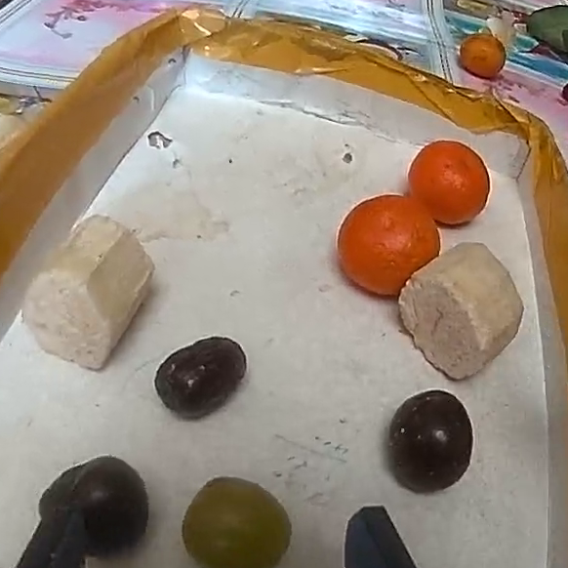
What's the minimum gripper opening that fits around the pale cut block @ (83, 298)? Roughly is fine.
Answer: 1 inch
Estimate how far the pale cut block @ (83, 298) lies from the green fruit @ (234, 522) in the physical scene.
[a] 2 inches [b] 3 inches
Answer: [b]
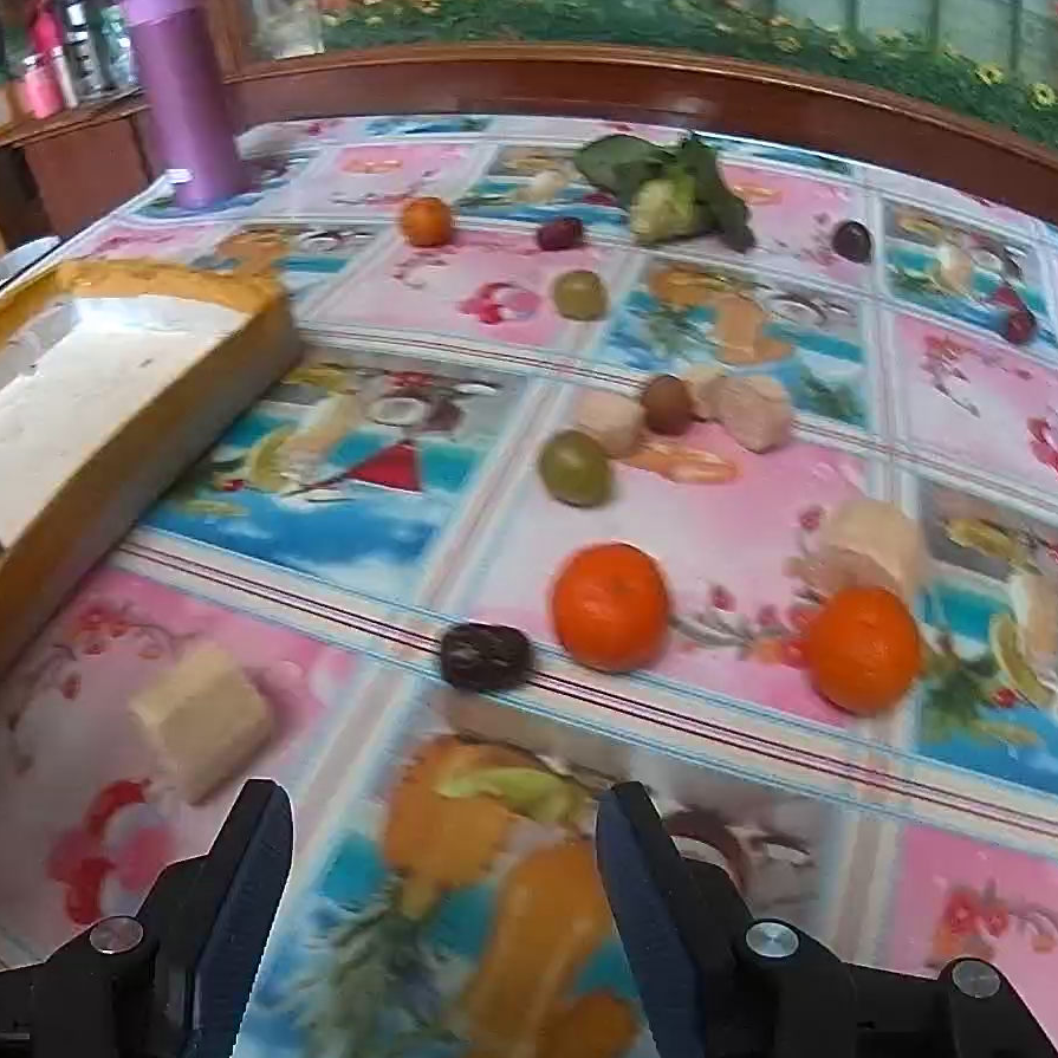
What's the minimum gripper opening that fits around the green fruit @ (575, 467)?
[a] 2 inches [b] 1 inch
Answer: [b]
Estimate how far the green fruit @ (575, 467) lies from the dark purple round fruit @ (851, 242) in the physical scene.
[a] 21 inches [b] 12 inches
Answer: [b]
